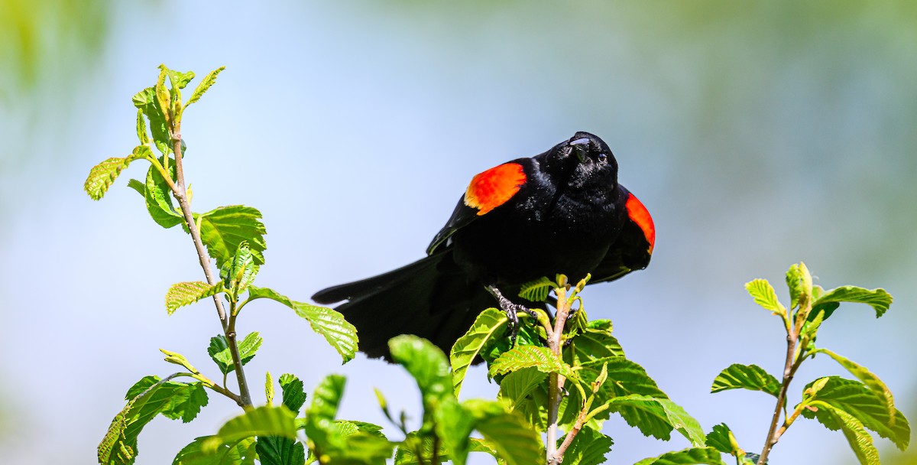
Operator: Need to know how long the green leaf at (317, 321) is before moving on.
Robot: Looks like 5.9 cm.
